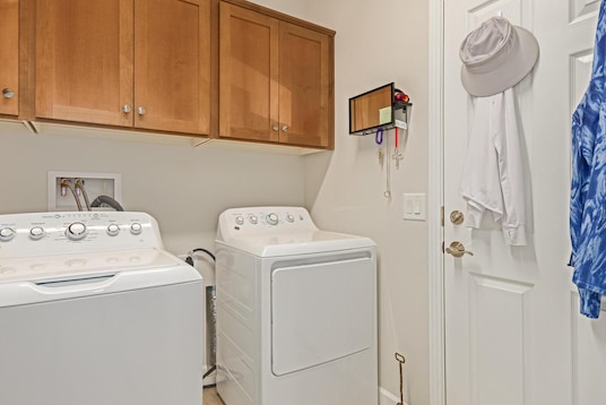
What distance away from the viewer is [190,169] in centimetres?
207

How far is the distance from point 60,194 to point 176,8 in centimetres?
113

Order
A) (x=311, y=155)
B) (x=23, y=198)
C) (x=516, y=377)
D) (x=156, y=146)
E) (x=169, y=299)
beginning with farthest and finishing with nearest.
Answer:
(x=311, y=155) > (x=156, y=146) > (x=23, y=198) > (x=516, y=377) > (x=169, y=299)

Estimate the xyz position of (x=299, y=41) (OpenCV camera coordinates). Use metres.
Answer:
(-0.03, -1.02, 2.09)

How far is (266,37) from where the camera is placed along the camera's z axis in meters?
1.94

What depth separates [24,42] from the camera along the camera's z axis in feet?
4.29

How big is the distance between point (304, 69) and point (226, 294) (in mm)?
1461

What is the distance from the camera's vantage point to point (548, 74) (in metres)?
1.22

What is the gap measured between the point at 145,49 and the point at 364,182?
4.44 ft

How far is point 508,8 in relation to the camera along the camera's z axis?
134cm

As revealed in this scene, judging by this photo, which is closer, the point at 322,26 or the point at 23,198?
the point at 23,198

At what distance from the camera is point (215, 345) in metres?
2.07

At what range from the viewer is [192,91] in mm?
1692

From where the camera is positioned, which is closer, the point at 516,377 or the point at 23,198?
the point at 516,377

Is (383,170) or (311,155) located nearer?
(383,170)

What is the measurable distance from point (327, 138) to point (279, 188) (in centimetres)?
51

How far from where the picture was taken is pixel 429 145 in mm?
1623

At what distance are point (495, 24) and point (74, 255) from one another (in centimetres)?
191

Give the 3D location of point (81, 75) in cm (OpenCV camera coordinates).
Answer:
(-98, -56, 142)

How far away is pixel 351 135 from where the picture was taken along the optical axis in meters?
2.06

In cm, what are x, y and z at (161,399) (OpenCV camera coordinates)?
(-46, 64, 107)

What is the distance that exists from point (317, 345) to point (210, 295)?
2.75 feet

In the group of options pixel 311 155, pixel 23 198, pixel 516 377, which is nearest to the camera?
pixel 516 377
